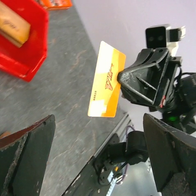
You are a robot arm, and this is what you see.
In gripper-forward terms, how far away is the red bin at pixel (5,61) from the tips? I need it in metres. Around 0.160 m forward.
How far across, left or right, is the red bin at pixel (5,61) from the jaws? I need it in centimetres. Something like 17.3 cm left.
